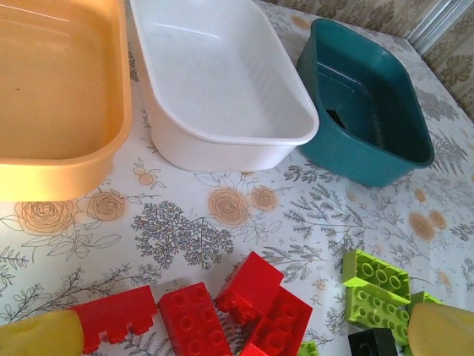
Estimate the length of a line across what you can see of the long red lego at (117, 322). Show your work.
Physical size ≈ 2.9 cm
Endpoints: (109, 296), (123, 340)
Size in pixels = √((123 − 109)² + (340 − 296)²) = 46 px
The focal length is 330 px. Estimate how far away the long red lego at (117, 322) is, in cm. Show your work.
Depth = focal length × physical size ÷ size in pixels = 330 × 2.9 ÷ 46 = 20.8 cm
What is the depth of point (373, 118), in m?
0.495
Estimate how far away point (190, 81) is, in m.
0.373
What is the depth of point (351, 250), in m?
0.341
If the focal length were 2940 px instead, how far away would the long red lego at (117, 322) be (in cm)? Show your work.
Depth = focal length × physical size ÷ size in pixels = 2940 × 2.9 ÷ 46 = 185.3 cm
